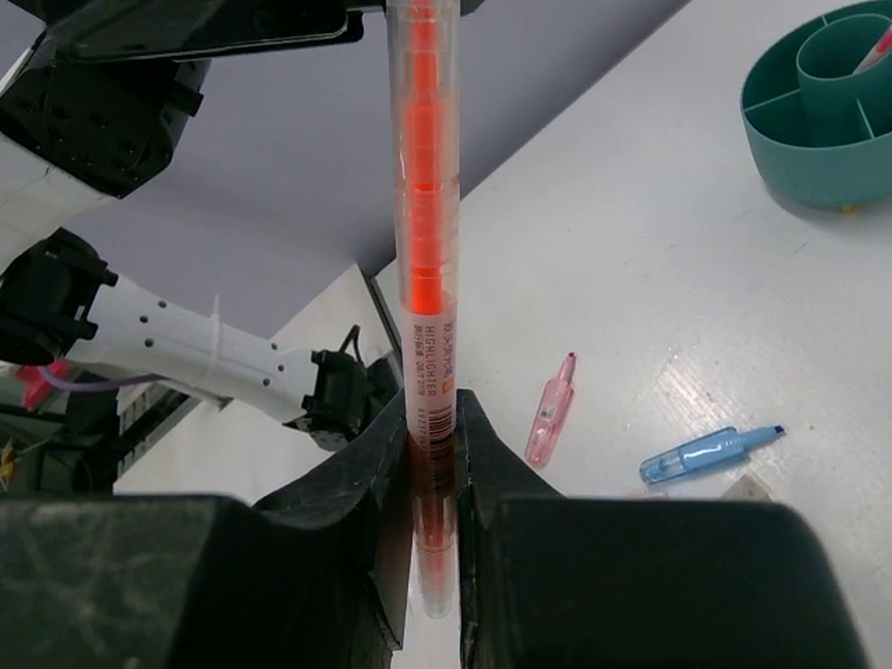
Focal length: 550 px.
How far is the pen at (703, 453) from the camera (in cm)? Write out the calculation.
True size ≈ 11.3 cm
Opposite edges: (641, 473), (783, 430)
Apparent size = sqrt((783 - 641)^2 + (473 - 430)^2) = 148 px
Depth = focal length * true size / apparent size = 550 * 11.3 / 148 = 42.0 cm
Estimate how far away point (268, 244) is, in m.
0.755
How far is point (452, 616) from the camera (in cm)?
49.5
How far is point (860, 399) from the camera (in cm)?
40.0
